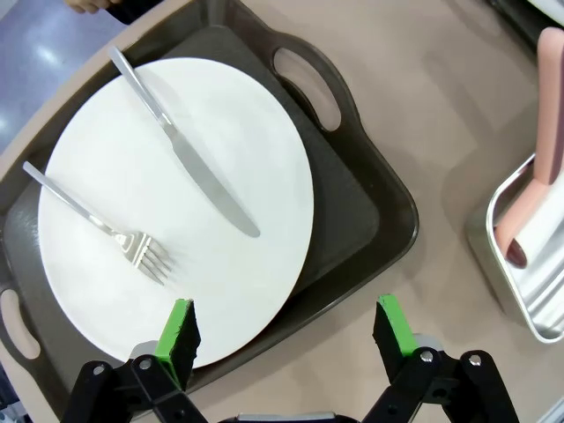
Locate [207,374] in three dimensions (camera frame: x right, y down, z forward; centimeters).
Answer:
(-5.8, 12.4, 22.6)

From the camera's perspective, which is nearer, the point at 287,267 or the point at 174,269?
the point at 287,267

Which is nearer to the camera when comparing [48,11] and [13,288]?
[13,288]

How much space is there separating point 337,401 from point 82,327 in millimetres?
225

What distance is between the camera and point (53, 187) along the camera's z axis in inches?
9.65

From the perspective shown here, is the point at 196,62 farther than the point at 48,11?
No

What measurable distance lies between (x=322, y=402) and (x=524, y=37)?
0.411 metres

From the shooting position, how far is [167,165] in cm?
25.2

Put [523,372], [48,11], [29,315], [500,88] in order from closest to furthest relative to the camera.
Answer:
[523,372], [500,88], [29,315], [48,11]

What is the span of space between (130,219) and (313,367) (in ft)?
0.628

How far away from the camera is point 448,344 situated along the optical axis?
219mm

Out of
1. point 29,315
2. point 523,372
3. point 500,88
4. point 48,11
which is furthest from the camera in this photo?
point 48,11

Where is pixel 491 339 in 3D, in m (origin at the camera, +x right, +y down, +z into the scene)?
(0.177, 0.104, 0.215)

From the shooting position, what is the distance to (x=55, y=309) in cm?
26.2

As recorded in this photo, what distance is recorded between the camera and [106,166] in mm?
254

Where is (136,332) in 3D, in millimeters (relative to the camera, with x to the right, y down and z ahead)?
(-119, 95, 231)

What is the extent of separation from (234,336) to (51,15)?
236.5cm

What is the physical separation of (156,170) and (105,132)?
6.7 cm

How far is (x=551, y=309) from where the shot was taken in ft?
0.647

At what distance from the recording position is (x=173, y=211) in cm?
24.8

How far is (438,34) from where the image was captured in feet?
0.808

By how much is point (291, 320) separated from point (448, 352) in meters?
0.133

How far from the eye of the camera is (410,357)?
93 mm
